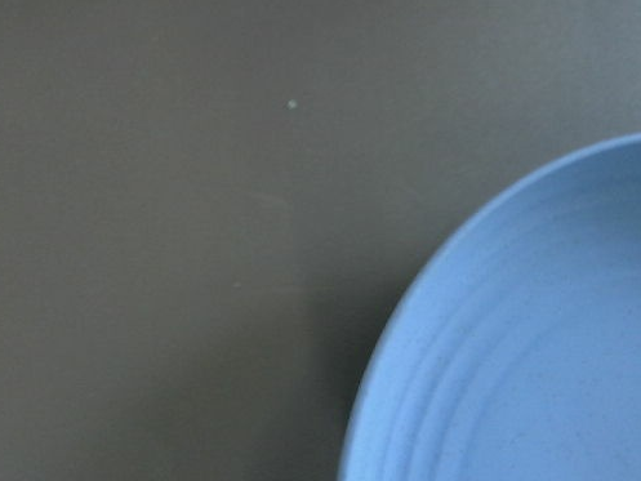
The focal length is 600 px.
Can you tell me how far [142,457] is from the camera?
0.17m

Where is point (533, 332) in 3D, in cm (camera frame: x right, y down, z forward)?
(6.4, 2.8, 18.6)

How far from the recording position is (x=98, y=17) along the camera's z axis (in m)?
0.18

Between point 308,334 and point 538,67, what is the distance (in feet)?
0.38

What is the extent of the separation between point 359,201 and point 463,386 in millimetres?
63

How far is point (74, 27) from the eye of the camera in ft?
0.59

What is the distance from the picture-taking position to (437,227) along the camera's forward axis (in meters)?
0.19

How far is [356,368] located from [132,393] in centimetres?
6.7

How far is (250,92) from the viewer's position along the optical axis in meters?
0.19

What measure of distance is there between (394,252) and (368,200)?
0.02 metres

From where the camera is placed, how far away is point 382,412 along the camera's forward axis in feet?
0.55

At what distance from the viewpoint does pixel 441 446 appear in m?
0.18

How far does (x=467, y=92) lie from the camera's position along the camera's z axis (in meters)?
0.20

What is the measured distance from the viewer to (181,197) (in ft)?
0.59

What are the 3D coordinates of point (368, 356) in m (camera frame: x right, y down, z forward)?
(0.015, 0.036, 0.186)

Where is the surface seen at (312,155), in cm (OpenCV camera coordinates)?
(-0.2, -2.7, 18.8)

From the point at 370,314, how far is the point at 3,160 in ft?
0.39

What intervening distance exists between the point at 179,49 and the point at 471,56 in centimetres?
9.4

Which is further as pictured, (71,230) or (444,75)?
(444,75)
